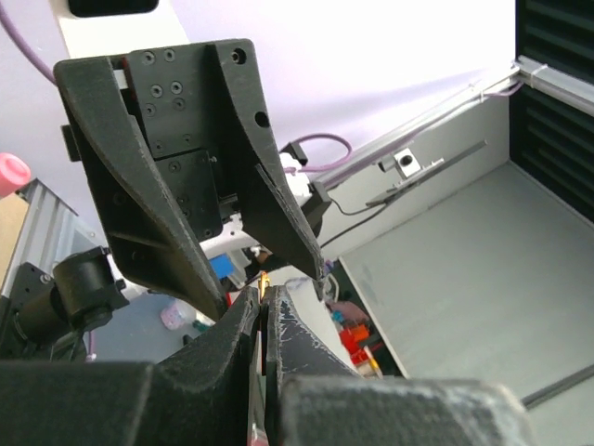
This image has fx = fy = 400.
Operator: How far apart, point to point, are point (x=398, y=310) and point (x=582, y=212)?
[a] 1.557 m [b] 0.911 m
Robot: [a]
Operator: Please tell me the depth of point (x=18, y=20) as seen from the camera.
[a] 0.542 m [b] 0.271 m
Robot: [a]
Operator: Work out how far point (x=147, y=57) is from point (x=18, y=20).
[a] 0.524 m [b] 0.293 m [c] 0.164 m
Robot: [a]
